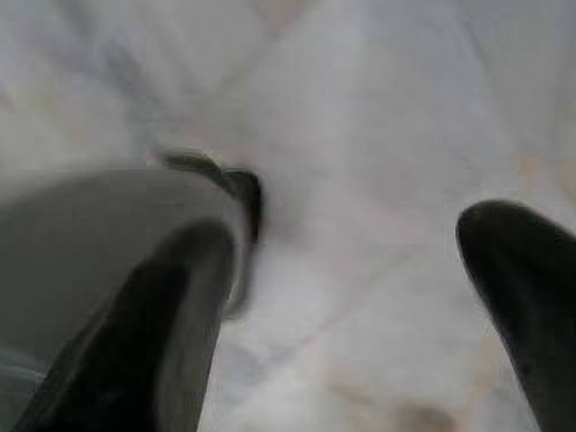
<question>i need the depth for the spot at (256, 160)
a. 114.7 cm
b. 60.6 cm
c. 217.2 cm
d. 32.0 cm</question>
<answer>b. 60.6 cm</answer>
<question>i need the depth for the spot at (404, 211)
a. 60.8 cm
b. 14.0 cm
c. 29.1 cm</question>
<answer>a. 60.8 cm</answer>
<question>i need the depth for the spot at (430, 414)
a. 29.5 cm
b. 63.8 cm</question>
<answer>b. 63.8 cm</answer>
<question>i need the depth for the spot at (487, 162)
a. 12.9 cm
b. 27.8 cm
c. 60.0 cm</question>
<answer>c. 60.0 cm</answer>
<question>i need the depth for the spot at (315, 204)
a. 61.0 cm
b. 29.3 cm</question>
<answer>a. 61.0 cm</answer>
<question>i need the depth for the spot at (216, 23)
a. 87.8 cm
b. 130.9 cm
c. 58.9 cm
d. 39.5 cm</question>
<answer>c. 58.9 cm</answer>
